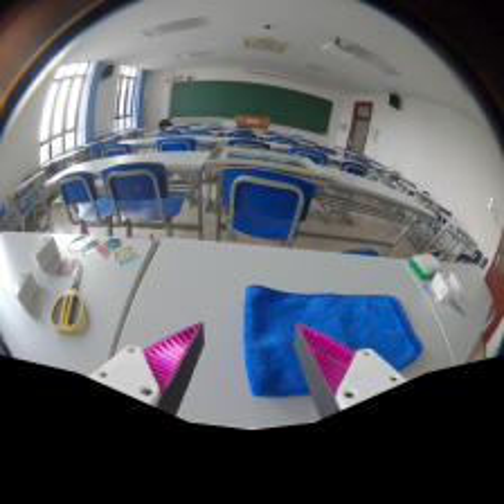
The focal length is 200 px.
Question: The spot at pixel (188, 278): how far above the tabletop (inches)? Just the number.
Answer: 0.0

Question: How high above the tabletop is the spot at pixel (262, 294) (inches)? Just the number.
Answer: 1.0

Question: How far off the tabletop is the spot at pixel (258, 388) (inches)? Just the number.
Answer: 0.8

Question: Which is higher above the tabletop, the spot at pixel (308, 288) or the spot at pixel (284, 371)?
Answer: spot at pixel (284, 371)

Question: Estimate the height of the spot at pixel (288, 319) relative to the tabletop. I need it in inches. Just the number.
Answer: 0.6

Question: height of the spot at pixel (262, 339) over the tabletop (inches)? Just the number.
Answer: 0.8

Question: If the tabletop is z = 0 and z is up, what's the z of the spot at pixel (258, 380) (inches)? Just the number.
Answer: 0.9

